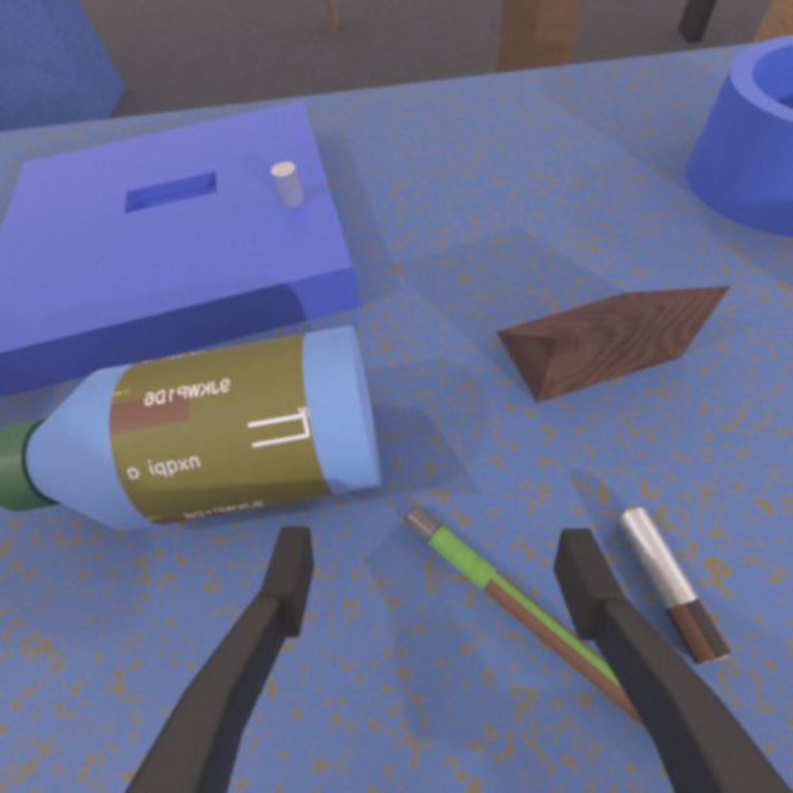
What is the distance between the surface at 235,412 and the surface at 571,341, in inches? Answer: Approx. 4.3 inches
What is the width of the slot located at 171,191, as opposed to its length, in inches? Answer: Approx. 0.8 inches
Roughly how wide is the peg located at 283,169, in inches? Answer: Approx. 0.4 inches
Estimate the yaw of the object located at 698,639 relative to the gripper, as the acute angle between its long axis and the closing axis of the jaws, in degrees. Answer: Approx. 74 degrees
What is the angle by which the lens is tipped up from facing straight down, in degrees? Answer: Approx. 33 degrees
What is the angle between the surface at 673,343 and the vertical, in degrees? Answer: Approx. 0 degrees
